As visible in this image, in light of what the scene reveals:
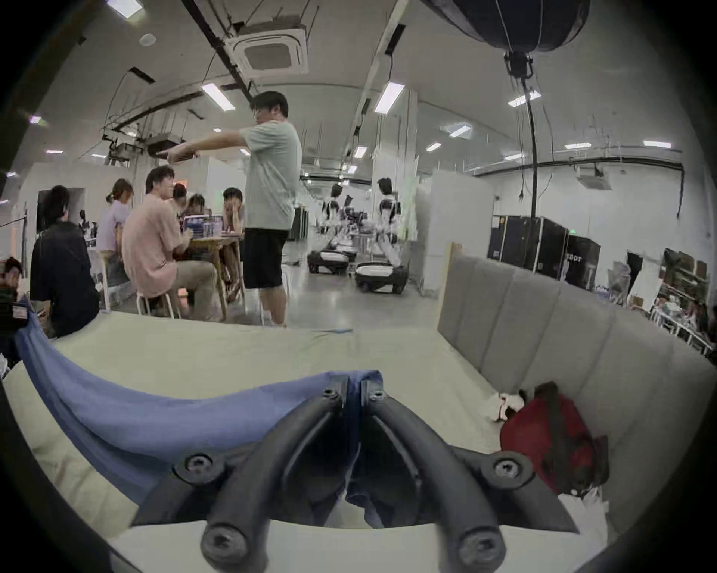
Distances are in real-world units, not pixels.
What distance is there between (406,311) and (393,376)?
1821 millimetres

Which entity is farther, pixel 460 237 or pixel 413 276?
pixel 413 276

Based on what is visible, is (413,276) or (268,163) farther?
(413,276)

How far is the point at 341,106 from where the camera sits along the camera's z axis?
467.3 cm

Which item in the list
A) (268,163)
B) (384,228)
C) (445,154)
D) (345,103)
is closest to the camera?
(268,163)

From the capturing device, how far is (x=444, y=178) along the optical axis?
2450 mm

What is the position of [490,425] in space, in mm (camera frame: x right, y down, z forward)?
(319, 335, 376)

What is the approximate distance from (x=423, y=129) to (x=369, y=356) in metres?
6.95

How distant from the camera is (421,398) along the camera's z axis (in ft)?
1.60

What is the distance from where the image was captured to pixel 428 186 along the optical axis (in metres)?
2.75

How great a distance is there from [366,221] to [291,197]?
1.52 meters

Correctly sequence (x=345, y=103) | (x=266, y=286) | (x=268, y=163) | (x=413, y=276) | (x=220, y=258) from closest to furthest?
(x=268, y=163) → (x=266, y=286) → (x=220, y=258) → (x=413, y=276) → (x=345, y=103)

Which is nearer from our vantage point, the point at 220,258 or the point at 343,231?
the point at 220,258

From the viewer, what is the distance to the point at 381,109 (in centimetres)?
329.4

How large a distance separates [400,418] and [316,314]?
2.08 metres

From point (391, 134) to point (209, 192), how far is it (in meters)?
5.56

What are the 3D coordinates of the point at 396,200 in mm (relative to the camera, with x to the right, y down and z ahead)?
(499, -1134, 2605)

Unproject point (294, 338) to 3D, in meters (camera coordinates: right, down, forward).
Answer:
(-0.229, 0.186, 0.720)

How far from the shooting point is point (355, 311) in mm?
2228

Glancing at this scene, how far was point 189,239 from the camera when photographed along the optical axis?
1.23 m

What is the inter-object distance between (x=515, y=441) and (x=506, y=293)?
387mm

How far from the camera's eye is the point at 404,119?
455.5 cm

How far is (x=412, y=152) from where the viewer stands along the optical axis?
4838 millimetres
